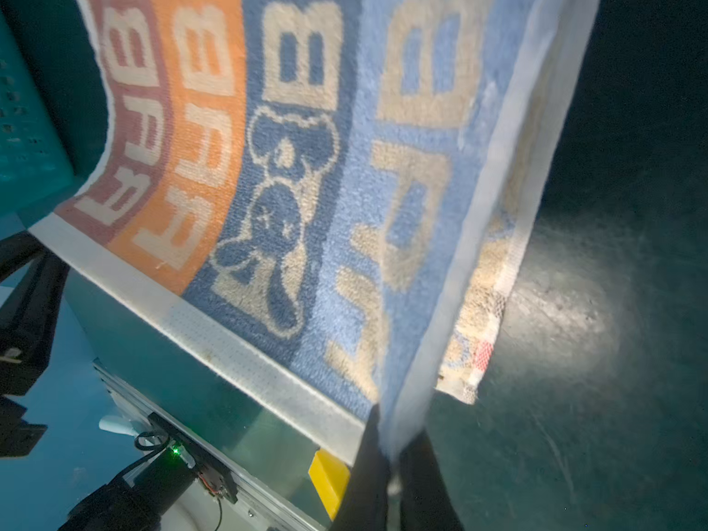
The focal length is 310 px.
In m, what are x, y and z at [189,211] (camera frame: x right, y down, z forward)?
(-0.084, -0.027, 0.171)

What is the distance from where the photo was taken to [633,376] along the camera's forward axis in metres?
0.108

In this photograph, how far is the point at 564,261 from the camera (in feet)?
0.345

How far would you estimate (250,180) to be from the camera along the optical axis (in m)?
0.151

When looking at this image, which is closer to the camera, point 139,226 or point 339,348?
point 339,348

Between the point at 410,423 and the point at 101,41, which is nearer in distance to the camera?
the point at 410,423

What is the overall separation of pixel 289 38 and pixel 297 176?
0.048 metres

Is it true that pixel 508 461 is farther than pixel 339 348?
Yes

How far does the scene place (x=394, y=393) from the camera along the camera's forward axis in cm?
9.2

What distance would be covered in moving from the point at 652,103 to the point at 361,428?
12.6 cm

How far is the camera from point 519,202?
0.104 m

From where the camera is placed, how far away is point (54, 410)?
65.4 cm

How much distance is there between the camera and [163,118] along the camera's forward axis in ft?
0.570

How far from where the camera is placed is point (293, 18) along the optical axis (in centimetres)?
10.9

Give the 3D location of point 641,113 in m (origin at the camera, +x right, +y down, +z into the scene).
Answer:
(0.081, -0.040, 0.077)

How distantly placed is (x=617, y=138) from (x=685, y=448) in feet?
0.370

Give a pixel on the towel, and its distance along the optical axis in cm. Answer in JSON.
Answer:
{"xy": [325, 177], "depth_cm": 12.7}

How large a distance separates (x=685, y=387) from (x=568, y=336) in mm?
38
